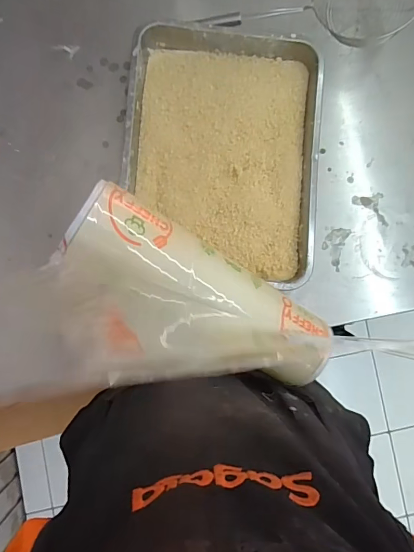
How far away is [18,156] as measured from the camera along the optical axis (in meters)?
0.61

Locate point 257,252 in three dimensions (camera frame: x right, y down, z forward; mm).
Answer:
(76, -35, 607)

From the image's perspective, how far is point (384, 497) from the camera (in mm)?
1403

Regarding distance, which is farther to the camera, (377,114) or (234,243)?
(377,114)

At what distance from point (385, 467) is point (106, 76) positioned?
1.51 m

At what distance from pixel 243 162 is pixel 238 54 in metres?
0.18

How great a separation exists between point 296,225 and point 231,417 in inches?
13.67

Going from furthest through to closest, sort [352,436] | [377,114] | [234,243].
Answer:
1. [377,114]
2. [234,243]
3. [352,436]

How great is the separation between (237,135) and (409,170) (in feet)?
0.96

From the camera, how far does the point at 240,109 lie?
0.62m

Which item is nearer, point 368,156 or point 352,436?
point 352,436

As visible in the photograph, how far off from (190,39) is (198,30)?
1.8 cm

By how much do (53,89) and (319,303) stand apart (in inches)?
20.95

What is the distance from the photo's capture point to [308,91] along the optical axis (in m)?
0.63

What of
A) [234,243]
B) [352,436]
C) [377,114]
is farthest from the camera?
[377,114]

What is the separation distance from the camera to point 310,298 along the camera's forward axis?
0.62 m

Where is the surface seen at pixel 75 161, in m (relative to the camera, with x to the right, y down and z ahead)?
(-0.204, -0.178, 0.619)

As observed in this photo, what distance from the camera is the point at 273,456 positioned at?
290mm

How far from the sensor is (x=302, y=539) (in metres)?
0.19

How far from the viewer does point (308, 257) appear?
595mm

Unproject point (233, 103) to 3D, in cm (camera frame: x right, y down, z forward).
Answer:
(4.0, -26.7, 61.6)

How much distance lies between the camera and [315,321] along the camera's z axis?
1.526 feet
